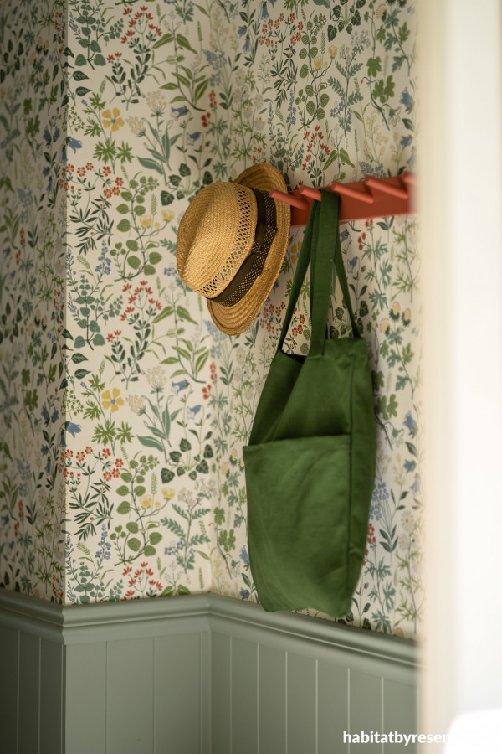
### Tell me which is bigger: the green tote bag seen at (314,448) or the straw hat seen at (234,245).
The green tote bag.

